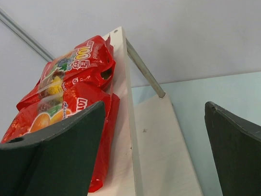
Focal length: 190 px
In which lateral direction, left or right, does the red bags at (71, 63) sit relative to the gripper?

Left

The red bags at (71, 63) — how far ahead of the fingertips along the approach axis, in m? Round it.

Around 0.14m

